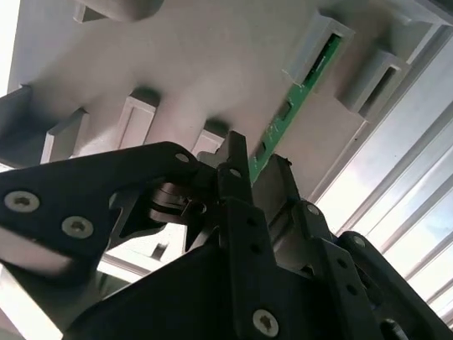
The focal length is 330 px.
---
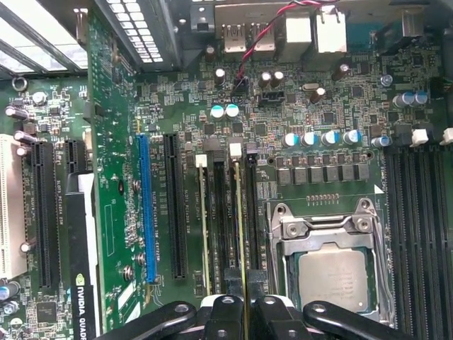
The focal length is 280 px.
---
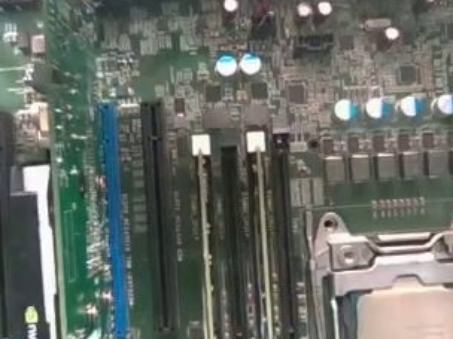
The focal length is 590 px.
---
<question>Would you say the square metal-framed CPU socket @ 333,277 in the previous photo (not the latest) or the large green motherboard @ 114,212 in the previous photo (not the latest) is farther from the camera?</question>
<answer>The square metal-framed CPU socket is further.</answer>
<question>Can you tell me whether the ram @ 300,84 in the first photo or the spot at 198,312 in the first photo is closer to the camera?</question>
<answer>The spot at 198,312 in the first photo is closest.</answer>
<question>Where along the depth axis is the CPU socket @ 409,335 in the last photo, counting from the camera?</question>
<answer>The camera is 229 millimetres from the CPU socket @ 409,335 in the last photo.</answer>
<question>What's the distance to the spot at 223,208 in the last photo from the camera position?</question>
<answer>Around 233 millimetres.</answer>
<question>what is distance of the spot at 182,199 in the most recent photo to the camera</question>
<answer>It's 236 millimetres away.</answer>
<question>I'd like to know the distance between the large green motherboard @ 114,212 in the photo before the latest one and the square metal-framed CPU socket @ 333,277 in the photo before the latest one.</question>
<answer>Estimated: 137 millimetres.</answer>
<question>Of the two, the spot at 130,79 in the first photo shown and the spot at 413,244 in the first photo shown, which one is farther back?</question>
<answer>the spot at 413,244 in the first photo shown</answer>
